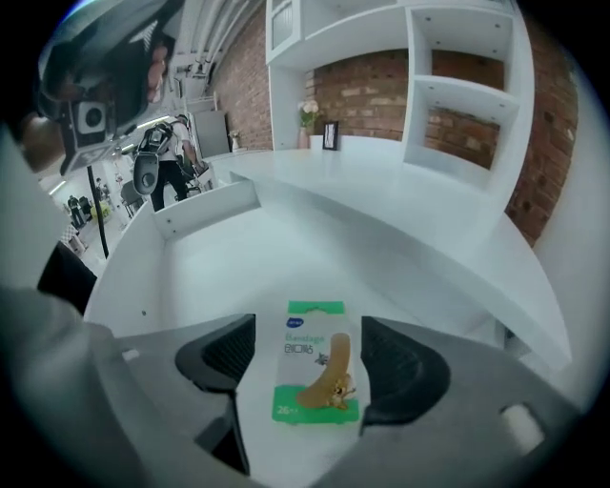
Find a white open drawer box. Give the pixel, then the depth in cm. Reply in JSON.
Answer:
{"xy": [205, 206], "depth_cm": 33.7}

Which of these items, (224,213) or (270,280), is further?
(224,213)

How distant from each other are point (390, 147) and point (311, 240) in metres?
0.60

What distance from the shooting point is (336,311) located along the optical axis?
0.17 metres

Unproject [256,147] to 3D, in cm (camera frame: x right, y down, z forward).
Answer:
(-62.6, -123.7, 158.6)

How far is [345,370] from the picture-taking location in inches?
4.55

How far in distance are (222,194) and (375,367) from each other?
1.466 ft

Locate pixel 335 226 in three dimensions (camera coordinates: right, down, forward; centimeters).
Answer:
(4.2, -2.6, 20.4)

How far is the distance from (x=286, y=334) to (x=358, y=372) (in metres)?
0.09

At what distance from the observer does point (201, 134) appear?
1.81m

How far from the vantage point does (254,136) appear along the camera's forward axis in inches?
59.97

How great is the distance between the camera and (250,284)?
0.673 feet

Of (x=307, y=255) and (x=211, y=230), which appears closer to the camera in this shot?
(x=307, y=255)

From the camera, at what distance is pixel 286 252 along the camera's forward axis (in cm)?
26.2

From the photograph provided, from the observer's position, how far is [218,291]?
7.63 inches

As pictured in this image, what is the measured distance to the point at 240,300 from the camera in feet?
0.60

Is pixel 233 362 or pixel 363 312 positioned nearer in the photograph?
pixel 233 362

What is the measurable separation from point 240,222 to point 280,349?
0.31 meters

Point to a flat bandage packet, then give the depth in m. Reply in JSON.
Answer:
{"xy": [315, 334], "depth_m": 0.149}
